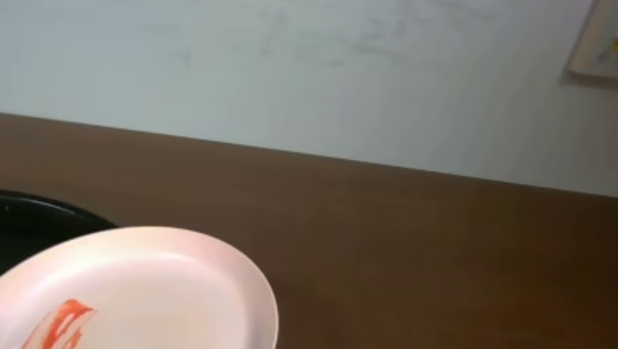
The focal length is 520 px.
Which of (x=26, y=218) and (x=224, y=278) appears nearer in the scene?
(x=224, y=278)

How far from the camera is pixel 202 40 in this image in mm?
572

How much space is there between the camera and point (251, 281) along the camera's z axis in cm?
31.5

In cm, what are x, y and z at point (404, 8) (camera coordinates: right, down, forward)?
(9.8, -17.5, 57.7)

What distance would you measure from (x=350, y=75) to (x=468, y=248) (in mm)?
230

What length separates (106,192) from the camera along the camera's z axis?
0.467 m

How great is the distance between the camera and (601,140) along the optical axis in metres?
0.659

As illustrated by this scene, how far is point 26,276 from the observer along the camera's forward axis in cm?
30.7

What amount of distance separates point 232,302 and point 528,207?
0.418m

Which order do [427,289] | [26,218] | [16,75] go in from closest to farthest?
[26,218]
[427,289]
[16,75]

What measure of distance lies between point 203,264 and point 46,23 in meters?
0.379

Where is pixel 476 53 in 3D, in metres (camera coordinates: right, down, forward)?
(0.179, -0.131, 0.604)

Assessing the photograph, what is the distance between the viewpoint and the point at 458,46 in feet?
1.965

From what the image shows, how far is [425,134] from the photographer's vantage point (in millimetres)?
642

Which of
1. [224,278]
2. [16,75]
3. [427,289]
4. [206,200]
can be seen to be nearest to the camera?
[224,278]

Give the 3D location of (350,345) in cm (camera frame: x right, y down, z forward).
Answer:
(2.8, 11.6, 35.3)

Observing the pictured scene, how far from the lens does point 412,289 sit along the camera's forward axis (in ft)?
1.399

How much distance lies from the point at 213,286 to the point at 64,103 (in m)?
0.380

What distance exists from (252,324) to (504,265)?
0.931 feet

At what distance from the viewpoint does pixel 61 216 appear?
0.380m

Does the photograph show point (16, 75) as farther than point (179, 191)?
Yes

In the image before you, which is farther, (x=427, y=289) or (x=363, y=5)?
(x=363, y=5)

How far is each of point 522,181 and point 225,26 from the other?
40.6 cm
